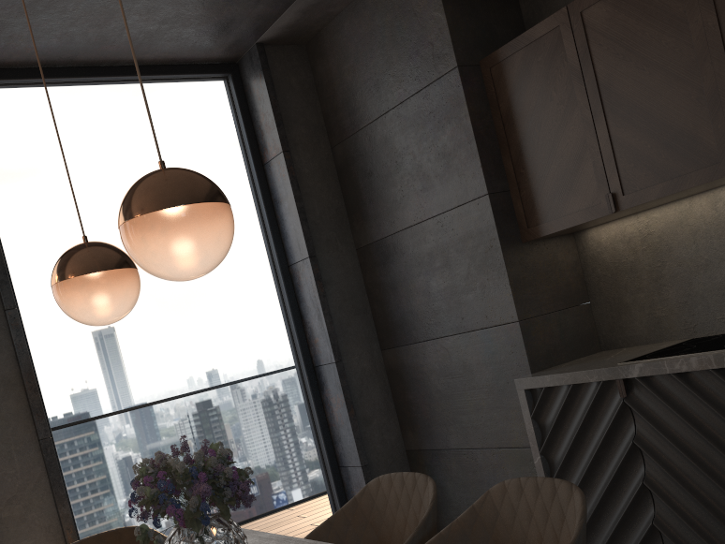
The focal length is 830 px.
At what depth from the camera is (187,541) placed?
6.38ft

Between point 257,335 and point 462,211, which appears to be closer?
point 462,211

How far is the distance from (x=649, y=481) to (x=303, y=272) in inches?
90.0

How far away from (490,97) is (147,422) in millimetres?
2358

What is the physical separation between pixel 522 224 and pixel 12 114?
2556 mm

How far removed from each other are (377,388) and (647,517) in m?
1.87

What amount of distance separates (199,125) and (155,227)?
3.21 metres

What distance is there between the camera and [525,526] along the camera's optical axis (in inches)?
83.9

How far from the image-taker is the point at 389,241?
4.54 meters

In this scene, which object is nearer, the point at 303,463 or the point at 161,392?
the point at 161,392

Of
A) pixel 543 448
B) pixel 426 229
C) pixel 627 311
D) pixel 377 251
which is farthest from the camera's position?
pixel 377 251

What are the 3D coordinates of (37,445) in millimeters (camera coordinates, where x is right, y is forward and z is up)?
(-1469, 3744, -786)

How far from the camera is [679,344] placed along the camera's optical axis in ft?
11.3

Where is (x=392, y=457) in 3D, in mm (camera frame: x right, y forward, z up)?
(175, 4686, -1068)

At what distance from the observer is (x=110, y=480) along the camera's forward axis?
4124 mm

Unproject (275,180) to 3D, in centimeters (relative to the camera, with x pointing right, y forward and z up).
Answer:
(-49, 479, 51)

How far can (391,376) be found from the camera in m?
4.74

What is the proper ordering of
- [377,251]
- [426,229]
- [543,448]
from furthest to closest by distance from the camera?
[377,251], [426,229], [543,448]

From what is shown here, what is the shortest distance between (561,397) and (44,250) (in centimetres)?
261

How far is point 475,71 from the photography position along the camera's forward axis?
3926 mm

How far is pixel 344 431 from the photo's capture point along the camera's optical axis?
463 cm

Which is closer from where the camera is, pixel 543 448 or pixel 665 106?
pixel 665 106

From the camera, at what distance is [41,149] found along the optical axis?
14.1 ft
